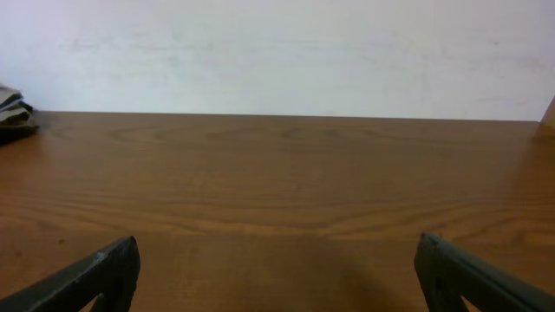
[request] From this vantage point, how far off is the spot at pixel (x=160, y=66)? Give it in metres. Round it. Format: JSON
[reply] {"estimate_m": 0.56}
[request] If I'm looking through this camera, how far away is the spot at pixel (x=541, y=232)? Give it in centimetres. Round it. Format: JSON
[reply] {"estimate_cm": 32}
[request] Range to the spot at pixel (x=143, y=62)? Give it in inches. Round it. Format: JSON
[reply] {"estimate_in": 22}
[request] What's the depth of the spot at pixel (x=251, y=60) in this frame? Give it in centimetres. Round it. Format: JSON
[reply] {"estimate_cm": 55}
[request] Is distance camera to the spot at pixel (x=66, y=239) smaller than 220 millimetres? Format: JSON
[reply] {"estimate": false}
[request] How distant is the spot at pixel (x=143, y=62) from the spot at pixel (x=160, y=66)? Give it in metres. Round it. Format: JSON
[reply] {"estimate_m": 0.04}
